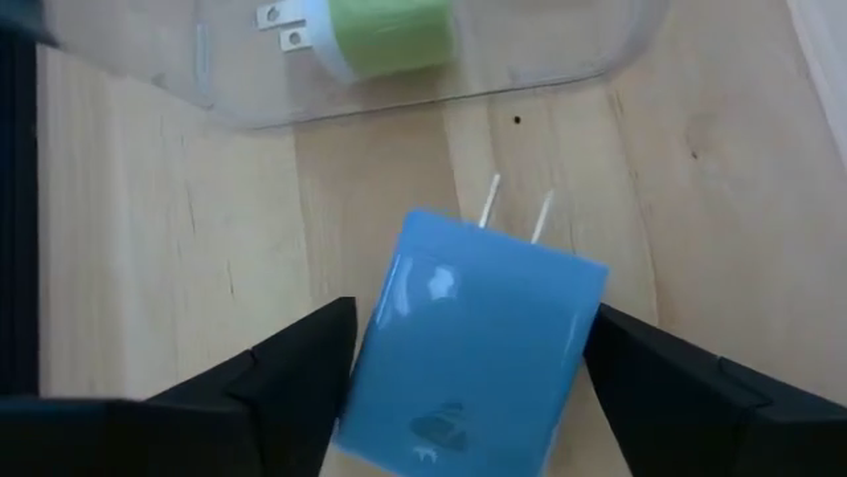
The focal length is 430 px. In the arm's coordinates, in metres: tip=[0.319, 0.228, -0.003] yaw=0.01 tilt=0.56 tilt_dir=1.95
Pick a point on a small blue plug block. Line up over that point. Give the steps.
Small blue plug block: at (462, 346)
Spot straight below the gripper: (466, 317)
Offset right in the picture ≈ 0.003 m
Offset up in the picture ≈ -0.006 m
Picture right, in the arm's axes = (cos(yaw), sin(yaw)) = (cos(0.01), sin(0.01)) = (1.000, 0.010)
Picture up, in the arm's axes = (-sin(yaw), cos(yaw)) = (-0.010, 1.000)
Move = offset right · picture right + offset up · picture up = 0.003 · (1.000, 0.010) + (-0.006) · (-0.010, 1.000) = (0.003, -0.006) m
Goal = tip + move = (0.319, 0.228) + (0.003, -0.006) = (0.322, 0.222) m
Length of the move = √(0.003² + (-0.006)²) = 0.007 m
Lined up before moving (within 0.02 m)? 0.007 < 0.02, so yes
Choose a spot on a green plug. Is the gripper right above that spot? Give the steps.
Green plug: at (384, 31)
Spot straight below the gripper: (466, 317)
Offset right in the picture ≈ -0.015 m
Offset up in the picture ≈ 0.068 m
Picture right, in the arm's axes = (cos(yaw), sin(yaw)) = (cos(0.01), sin(0.01)) = (1.000, 0.010)
Picture up, in the arm's axes = (-sin(yaw), cos(yaw)) = (-0.010, 1.000)
Move = offset right · picture right + offset up · picture up = -0.015 · (1.000, 0.010) + 0.068 · (-0.010, 1.000) = (-0.016, 0.068) m
Goal = tip + move = (0.319, 0.228) + (-0.016, 0.068) = (0.303, 0.296) m
Length of the move = √((-0.016)² + 0.068²) = 0.070 m
Lined up (within 0.02 m)? 0.070 ≥ 0.02, so no
